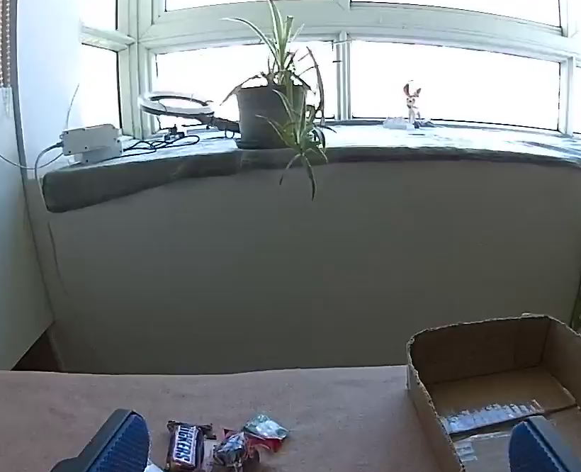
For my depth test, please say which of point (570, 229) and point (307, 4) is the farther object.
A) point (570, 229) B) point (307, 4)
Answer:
B
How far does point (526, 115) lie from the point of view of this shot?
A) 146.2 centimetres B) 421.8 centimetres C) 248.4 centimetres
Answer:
A
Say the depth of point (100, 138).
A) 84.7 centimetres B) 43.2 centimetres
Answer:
A
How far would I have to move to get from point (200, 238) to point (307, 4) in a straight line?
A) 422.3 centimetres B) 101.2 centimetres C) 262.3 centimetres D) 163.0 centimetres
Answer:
B
